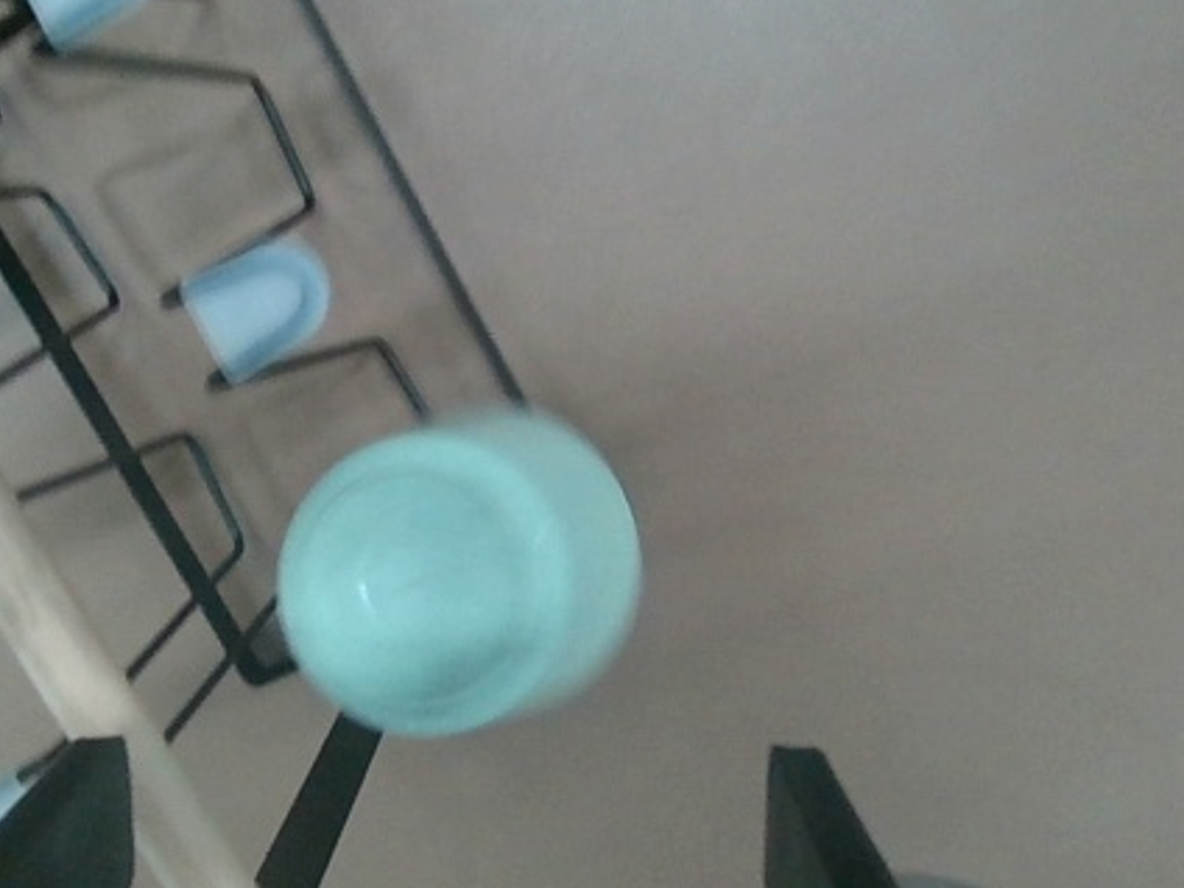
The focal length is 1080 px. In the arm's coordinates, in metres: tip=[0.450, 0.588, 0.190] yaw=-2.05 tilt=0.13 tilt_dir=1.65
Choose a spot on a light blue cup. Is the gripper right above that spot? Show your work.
Light blue cup: pixel (462, 559)
Going straight down, the gripper lands at: (508, 607)
Gap right in the image ~ -0.010 m
Gap up in the image ~ 0.010 m
Image right, in the arm's axes = (cos(yaw), sin(yaw)) = (cos(-2.05), sin(-2.05)) = (-0.461, -0.887)
Image up, in the arm's axes = (-sin(yaw), cos(yaw)) = (0.887, -0.461)
Move = gap right * image right + gap up * image up = -0.010 * (-0.461, -0.887) + 0.010 * (0.887, -0.461) = (0.013, 0.004) m
Target = tip + move = (0.450, 0.588) + (0.013, 0.004) = (0.463, 0.592) m
Length of the move = sqrt(0.013**2 + 0.004**2) = 0.014 m
Lined up (within 0.02 m)? 0.014 < 0.02, so yes
